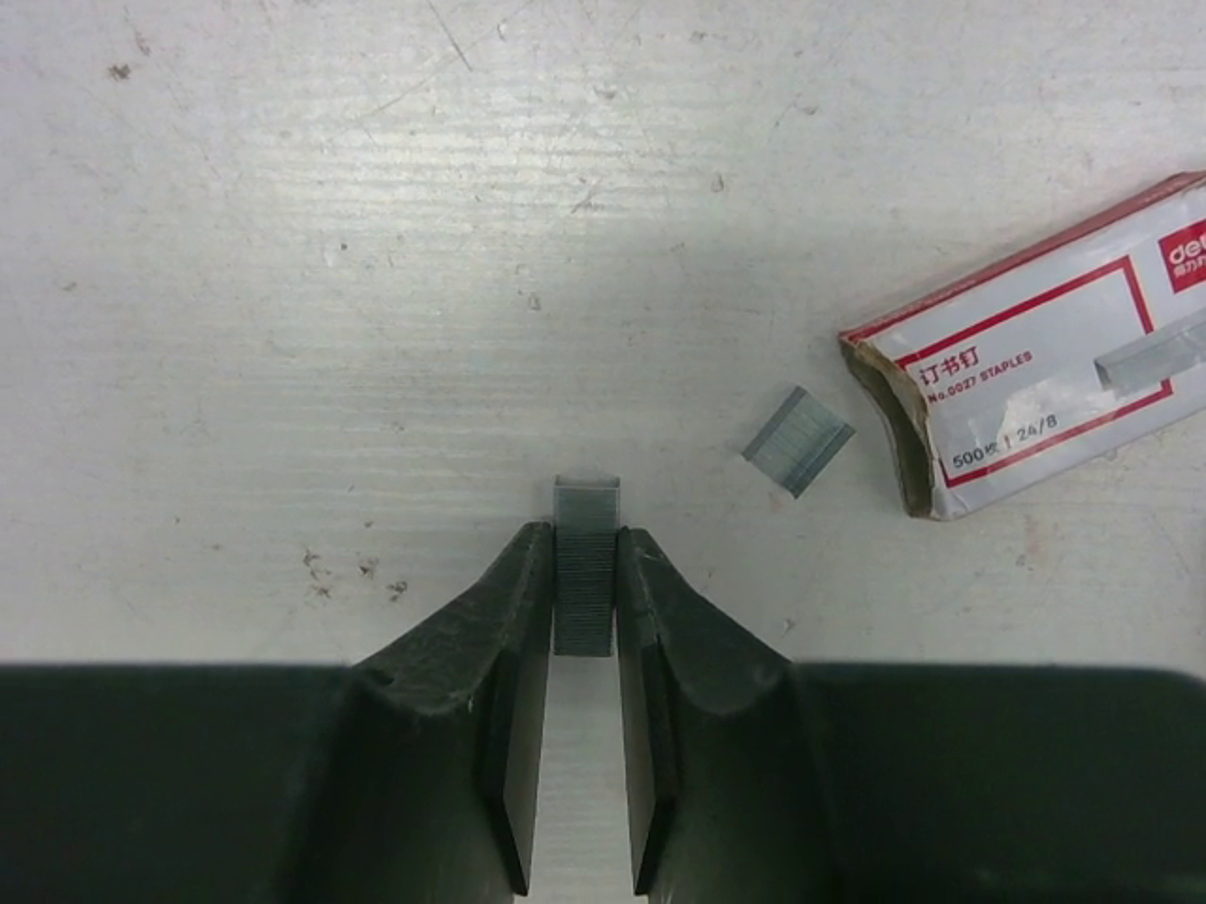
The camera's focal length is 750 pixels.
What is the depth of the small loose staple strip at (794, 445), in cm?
14.7
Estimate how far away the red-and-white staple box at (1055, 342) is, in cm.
13.6
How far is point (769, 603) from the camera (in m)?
0.153
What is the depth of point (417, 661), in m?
0.079
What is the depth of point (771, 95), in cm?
13.0
